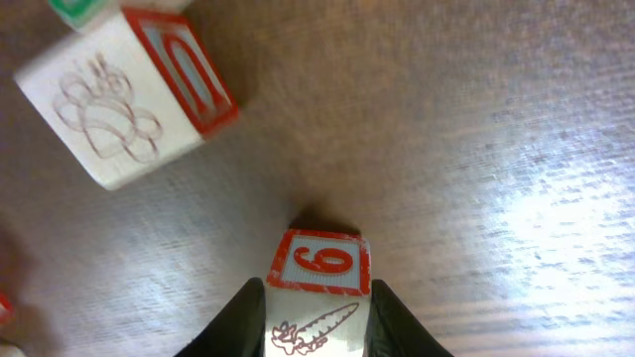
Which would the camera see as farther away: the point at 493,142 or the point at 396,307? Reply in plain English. the point at 493,142
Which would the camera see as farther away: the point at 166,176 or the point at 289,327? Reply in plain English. the point at 166,176
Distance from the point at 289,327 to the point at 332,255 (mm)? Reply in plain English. ~25 millimeters
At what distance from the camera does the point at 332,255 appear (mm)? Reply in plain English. About 100 millimeters from the camera.
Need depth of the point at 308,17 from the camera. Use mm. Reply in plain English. Close to 86 millimeters.
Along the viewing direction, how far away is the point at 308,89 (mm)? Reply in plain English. 94 millimeters.
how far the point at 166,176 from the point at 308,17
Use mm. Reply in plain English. Straight line: 68 millimeters.
